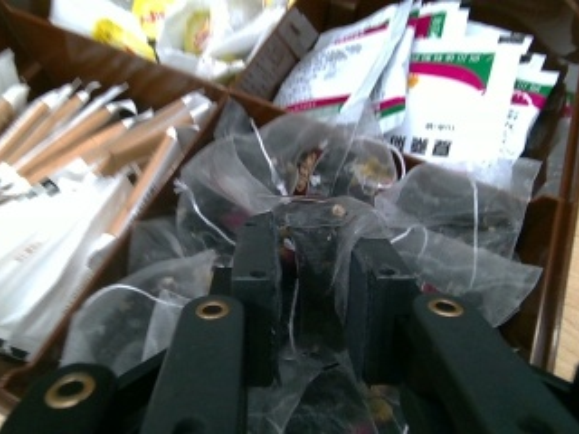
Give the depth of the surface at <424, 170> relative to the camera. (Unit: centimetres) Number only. 14.1
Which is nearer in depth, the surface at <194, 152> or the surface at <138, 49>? surface at <194, 152>
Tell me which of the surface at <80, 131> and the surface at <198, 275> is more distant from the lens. surface at <80, 131>
